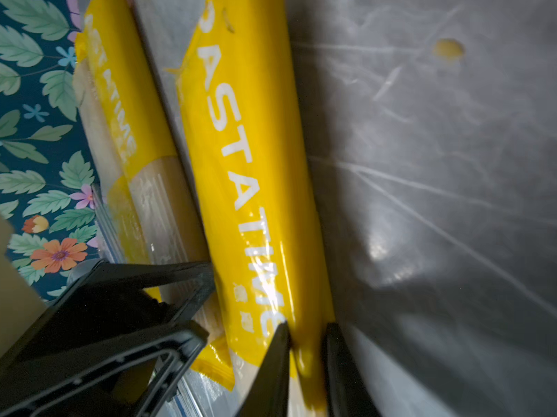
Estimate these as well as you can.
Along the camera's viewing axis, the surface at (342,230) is 0.094 metres out.
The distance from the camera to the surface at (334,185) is 0.092 metres.
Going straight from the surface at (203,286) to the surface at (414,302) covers 0.127 metres.
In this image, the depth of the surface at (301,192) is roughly 0.083 metres.
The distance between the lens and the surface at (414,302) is 0.078 metres.
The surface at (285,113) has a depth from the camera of 0.079 metres.
